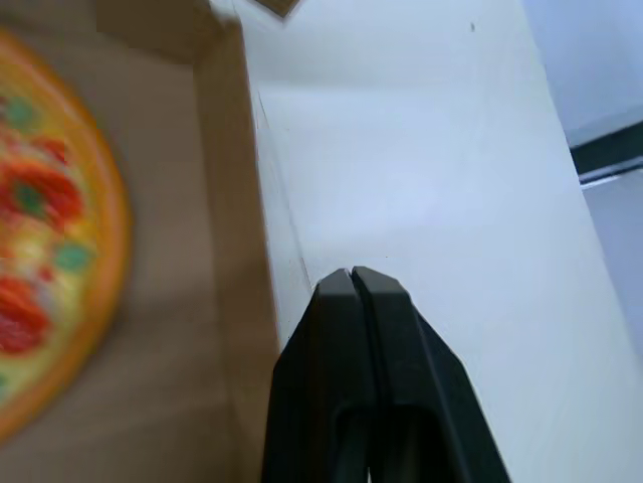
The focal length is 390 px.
Prompt: Distance of point (76, 117) from the lens? A rough figure will do.
Response: 0.16 m

Prompt: Does point (568, 178) appear closer to the camera than point (399, 335) in this picture? Answer yes or no.
Response: no

Prompt: For this image, determine the depth of point (20, 46). A rough figure will do.
Response: 0.15 m

Prompt: Let me check the distance from point (67, 258) to point (76, 117). A rough figure will do.
Response: 0.06 m

Prompt: If I'm looking through this camera, how far away is point (470, 27)? A rough figure will do.
Response: 0.37 m

Prompt: I want to know how far point (67, 258) is from the camera. A rough figure will do.
Response: 0.15 m

Prompt: How far is point (32, 335) from me, looking through this camera? A rough figure will do.
Response: 0.13 m

